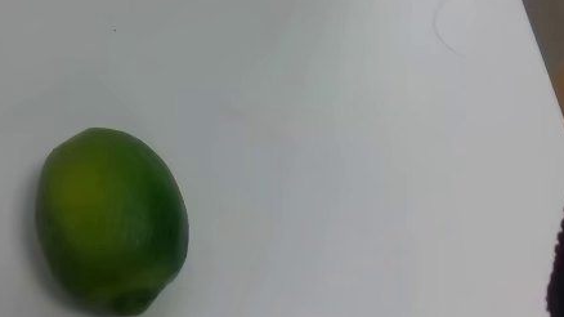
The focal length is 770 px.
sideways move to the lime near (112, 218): 4.6 centimetres left
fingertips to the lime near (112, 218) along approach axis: 17.1 centimetres
